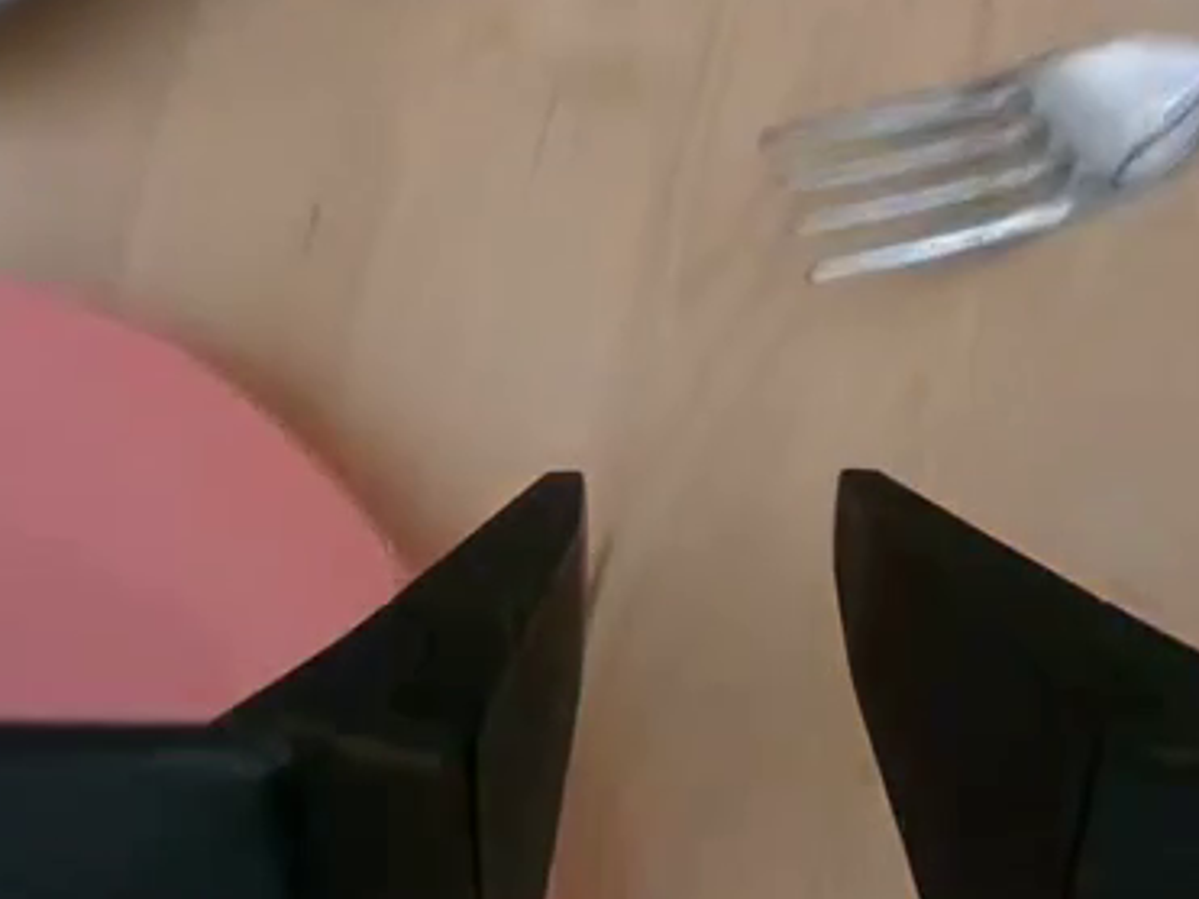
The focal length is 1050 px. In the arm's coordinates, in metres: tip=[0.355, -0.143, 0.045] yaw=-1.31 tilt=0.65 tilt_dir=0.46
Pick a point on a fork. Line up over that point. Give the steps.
Fork: at (1081, 118)
Where the gripper would land: (726, 565)
Gap right in the picture ≈ 0.056 m
Gap up in the picture ≈ 0.064 m
Picture right, in the arm's axes = (cos(yaw), sin(yaw)) = (cos(-1.31), sin(-1.31)) = (0.258, -0.966)
Picture up, in the arm's axes = (-sin(yaw), cos(yaw)) = (0.966, 0.258)
Move = gap right × picture right + gap up × picture up = 0.056 × (0.258, -0.966) + 0.064 × (0.966, 0.258) = (0.076, -0.038) m
New position = tip + move = (0.355, -0.143) + (0.076, -0.038) = (0.431, -0.181) m
Distance to move = √(0.076² + (-0.038)²) = 0.085 m
Lined up before the move (within 0.02 m)? 0.085 ≥ 0.02, so no
